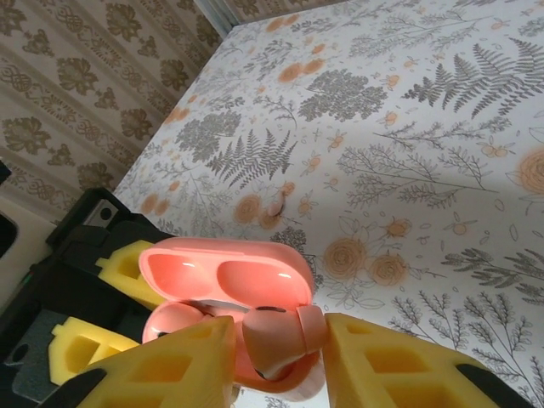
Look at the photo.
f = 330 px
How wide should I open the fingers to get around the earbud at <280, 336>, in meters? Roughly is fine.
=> 0.02 meters wide.
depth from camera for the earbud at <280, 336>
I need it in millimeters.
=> The depth is 79 millimeters.
